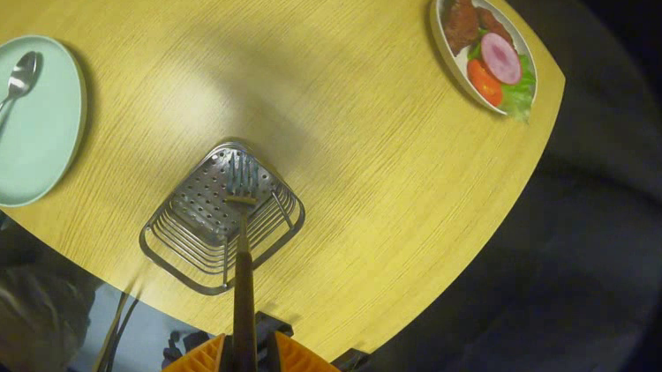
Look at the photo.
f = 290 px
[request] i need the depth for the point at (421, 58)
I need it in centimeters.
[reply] 27.9 cm
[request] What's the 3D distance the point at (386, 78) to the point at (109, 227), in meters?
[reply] 0.341 m
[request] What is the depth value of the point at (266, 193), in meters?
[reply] 0.262 m
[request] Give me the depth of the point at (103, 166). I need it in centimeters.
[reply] 22.1 cm
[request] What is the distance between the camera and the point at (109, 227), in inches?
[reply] 9.3 in
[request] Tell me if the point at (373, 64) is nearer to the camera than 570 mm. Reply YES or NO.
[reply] YES
